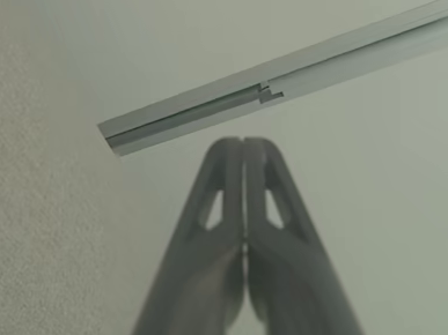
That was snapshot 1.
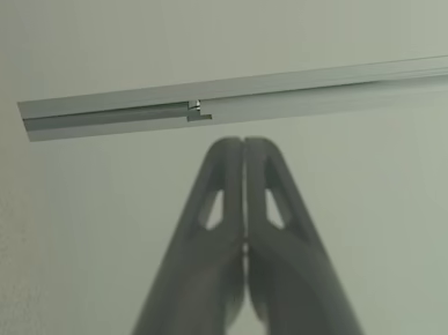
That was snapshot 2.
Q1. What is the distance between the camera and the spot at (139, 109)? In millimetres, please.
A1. 794 mm

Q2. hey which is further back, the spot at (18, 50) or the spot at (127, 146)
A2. the spot at (127, 146)

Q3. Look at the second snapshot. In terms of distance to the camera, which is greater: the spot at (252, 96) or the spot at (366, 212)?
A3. the spot at (366, 212)

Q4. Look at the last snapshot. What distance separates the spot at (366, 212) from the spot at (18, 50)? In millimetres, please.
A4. 575 mm

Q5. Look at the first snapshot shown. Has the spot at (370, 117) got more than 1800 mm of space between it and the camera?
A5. nope

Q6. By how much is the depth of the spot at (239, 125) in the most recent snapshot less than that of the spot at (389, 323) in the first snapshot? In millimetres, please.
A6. 315 mm

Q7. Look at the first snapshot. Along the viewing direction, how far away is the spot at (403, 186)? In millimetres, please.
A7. 916 mm

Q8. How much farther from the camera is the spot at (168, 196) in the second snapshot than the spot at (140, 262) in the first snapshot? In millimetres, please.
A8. 426 mm

